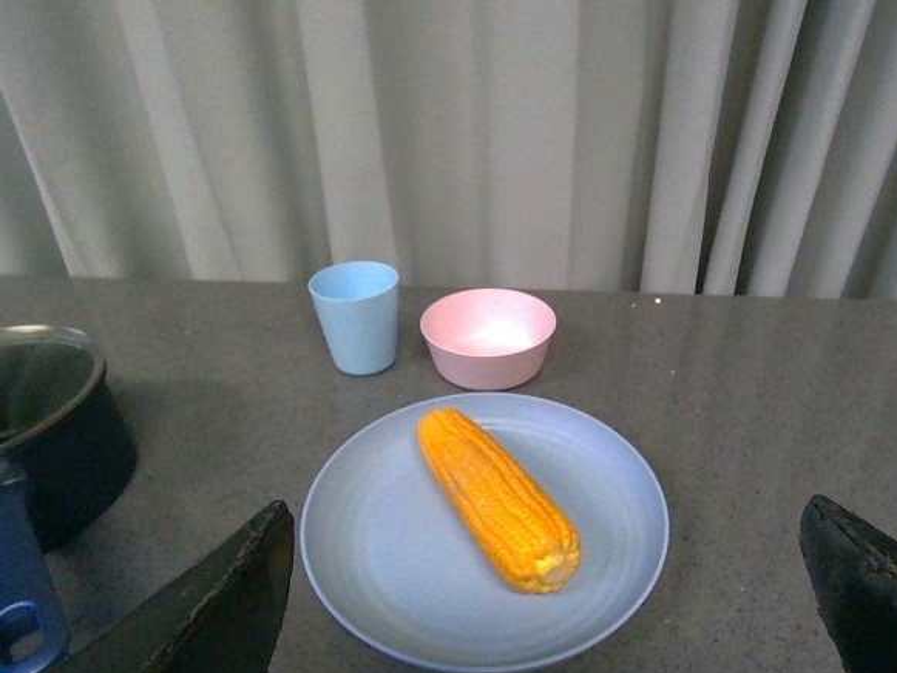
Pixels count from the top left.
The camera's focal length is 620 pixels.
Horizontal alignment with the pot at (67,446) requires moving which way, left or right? left
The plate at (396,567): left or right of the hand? left
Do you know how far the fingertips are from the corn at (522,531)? 24.8 centimetres
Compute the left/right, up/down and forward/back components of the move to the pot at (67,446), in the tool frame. left 27.8 centimetres, down 16.1 centimetres and forward 23.4 centimetres
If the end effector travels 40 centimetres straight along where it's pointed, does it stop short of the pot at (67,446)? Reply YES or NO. NO
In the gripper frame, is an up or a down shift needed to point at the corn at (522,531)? down
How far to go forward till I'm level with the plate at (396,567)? 19.0 centimetres
